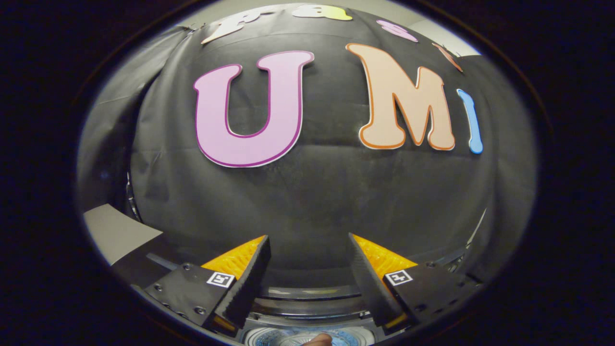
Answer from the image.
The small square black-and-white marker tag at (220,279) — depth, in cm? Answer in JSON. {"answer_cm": 6.1}
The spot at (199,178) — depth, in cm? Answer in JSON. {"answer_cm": 29.0}
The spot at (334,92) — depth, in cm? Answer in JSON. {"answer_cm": 25.0}
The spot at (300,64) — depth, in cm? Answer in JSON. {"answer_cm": 23.2}
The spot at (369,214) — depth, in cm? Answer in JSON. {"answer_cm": 30.6}
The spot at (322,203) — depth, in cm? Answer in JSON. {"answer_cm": 29.8}
